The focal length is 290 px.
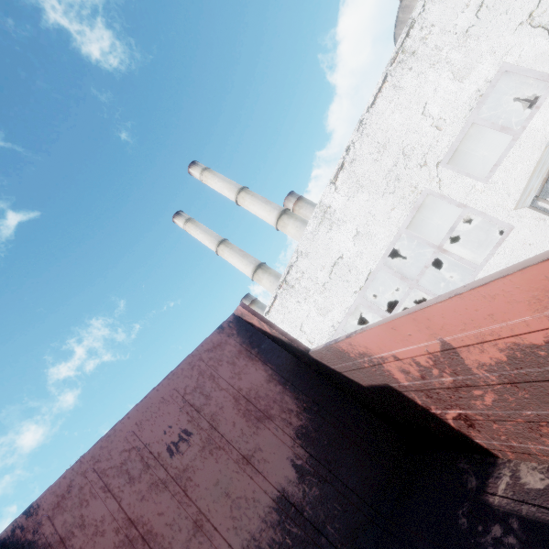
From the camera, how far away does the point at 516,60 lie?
742cm

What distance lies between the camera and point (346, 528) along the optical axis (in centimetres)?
253

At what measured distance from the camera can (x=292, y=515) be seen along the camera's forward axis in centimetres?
259

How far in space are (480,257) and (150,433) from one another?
15933 mm

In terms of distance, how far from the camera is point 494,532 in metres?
1.89

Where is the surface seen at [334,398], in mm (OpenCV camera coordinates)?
(661, 1374, 3248)

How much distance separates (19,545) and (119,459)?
0.89 metres

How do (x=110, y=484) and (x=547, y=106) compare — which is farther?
(x=547, y=106)

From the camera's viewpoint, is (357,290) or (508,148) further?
(357,290)

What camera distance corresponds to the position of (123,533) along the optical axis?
250 cm

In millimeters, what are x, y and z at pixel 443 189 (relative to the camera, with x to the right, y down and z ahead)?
(4855, -2452, 8504)

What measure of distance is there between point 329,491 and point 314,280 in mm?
8309

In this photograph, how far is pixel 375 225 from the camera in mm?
9508

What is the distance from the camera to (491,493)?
2074 millimetres

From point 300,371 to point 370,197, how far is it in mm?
7557

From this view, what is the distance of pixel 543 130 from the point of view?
290 inches

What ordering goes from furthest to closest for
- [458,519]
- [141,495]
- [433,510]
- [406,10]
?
[406,10] → [141,495] → [433,510] → [458,519]

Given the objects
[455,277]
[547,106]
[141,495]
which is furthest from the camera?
[455,277]

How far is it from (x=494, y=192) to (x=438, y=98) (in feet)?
10.0

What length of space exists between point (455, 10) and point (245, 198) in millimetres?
27495

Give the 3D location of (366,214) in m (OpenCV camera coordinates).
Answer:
(2.99, -1.94, 9.60)

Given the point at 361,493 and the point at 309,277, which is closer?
the point at 361,493

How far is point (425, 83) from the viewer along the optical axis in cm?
837
